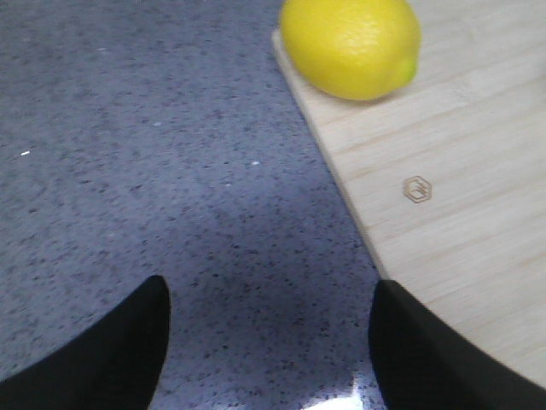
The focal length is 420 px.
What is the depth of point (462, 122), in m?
0.272
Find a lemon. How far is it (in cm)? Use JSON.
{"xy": [353, 47], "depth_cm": 22.3}
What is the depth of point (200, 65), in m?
0.305
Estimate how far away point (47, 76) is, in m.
0.300
